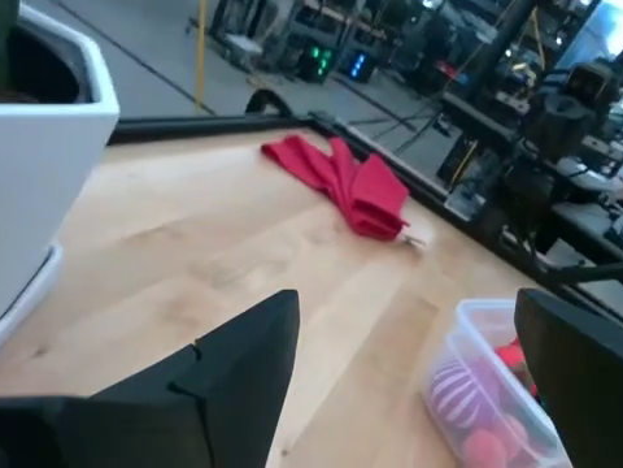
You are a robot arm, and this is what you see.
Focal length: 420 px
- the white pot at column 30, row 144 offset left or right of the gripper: 5.2in to the left
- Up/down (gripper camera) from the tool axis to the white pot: up
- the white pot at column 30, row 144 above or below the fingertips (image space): above
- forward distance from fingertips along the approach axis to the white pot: 2.1in
